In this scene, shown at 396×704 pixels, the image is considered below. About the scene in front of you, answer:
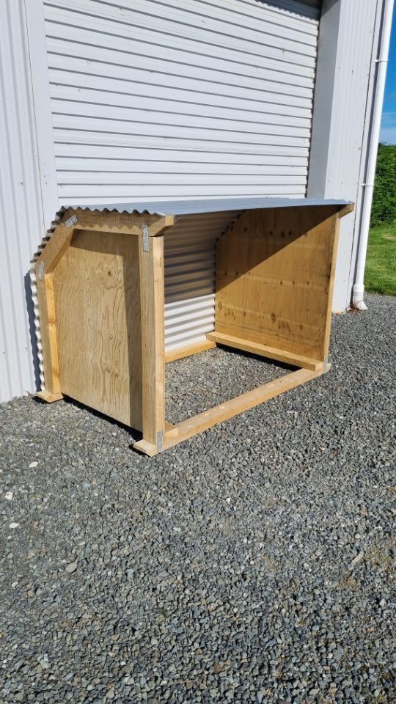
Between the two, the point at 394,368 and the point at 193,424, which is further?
the point at 394,368

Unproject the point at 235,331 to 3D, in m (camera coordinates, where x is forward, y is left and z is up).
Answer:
(6.07, -0.42, 0.23)

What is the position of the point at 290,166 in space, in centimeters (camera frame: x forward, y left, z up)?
(648, -110, 220)

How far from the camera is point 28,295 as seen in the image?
4320 millimetres

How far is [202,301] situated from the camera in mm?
6012

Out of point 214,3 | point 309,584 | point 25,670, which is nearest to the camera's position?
point 25,670

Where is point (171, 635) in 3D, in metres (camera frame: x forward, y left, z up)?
(2.22, 0.11, -1.15)

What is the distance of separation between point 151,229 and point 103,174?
162 cm

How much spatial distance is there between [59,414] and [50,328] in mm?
665

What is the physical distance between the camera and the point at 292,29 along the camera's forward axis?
19.8 ft

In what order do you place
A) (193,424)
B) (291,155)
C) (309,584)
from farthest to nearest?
1. (291,155)
2. (193,424)
3. (309,584)

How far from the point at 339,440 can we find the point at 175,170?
287cm

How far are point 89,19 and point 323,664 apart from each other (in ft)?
14.7

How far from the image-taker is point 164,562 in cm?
264

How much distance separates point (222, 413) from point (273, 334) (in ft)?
5.80

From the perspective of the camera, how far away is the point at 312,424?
4148 mm

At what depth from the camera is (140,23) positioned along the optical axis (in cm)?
450

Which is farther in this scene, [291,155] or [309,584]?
[291,155]

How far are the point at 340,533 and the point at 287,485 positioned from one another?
0.52 metres

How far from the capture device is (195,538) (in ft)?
9.27

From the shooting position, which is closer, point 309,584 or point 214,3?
point 309,584

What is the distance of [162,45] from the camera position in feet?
15.4

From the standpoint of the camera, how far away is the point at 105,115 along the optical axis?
4.41 metres
